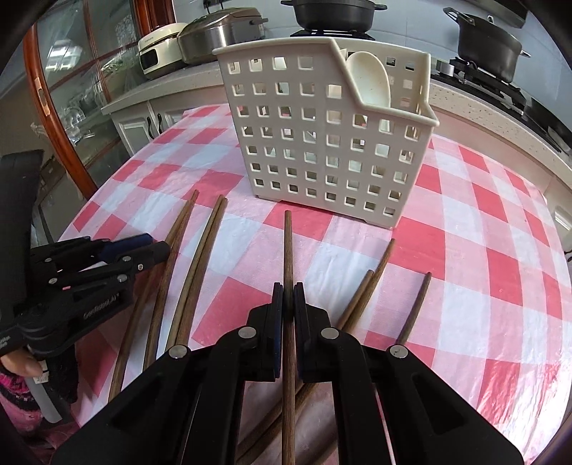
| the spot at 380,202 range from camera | 16.2 centimeters |
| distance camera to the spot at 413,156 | 12.0 centimeters |
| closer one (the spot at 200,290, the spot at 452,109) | The spot at 200,290 |
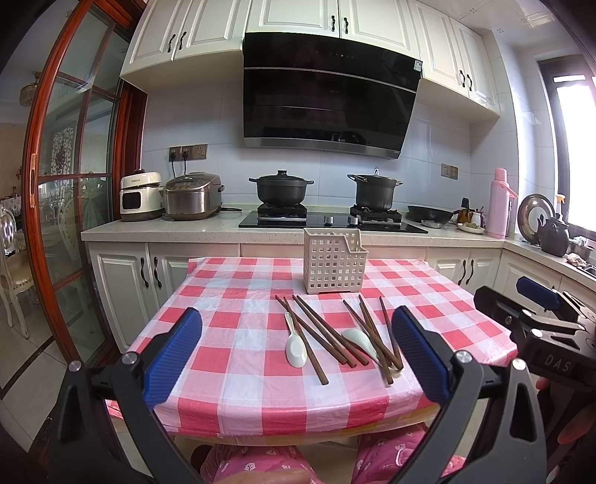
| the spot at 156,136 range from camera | 115.1 centimeters |
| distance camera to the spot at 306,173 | 130.0 centimeters |
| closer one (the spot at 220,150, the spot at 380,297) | The spot at 380,297 |
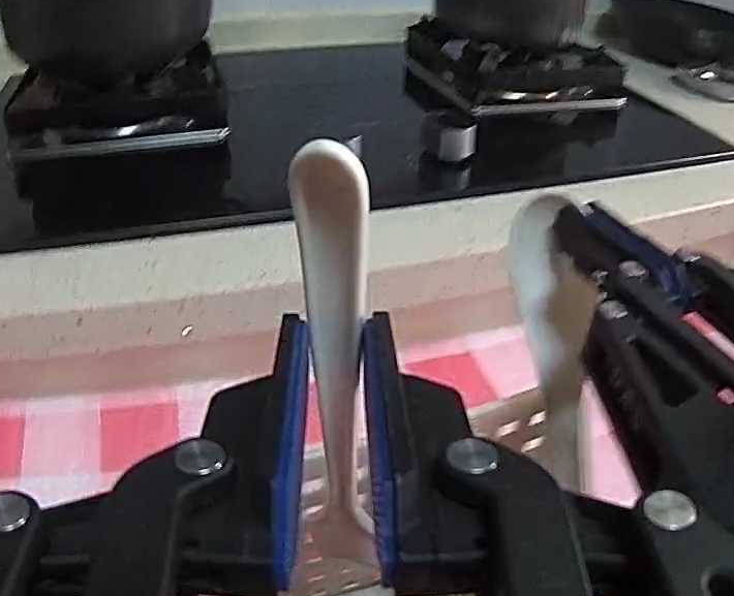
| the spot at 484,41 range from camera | 63.9 centimeters |
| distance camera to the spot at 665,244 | 51.5 centimeters |
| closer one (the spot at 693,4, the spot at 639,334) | The spot at 639,334 |
